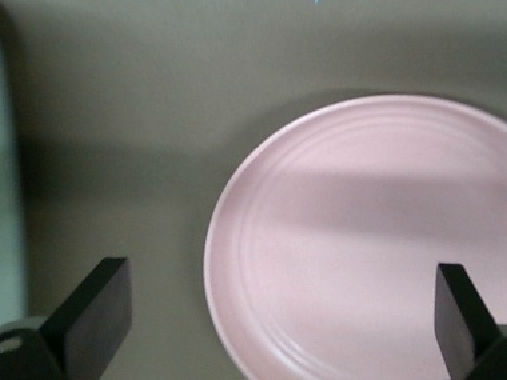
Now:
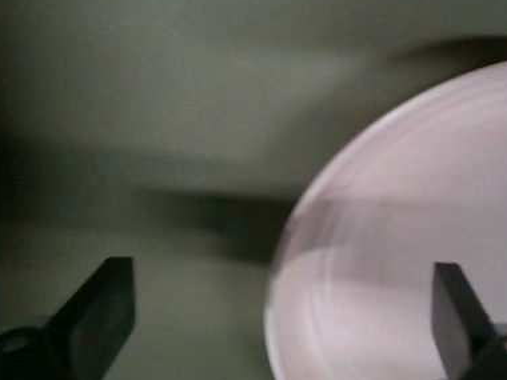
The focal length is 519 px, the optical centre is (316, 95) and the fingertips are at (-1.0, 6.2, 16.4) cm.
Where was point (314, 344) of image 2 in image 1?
[239, 281]
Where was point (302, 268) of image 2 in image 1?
[230, 228]
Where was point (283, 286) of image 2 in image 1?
[216, 239]
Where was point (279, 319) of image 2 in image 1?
[214, 263]
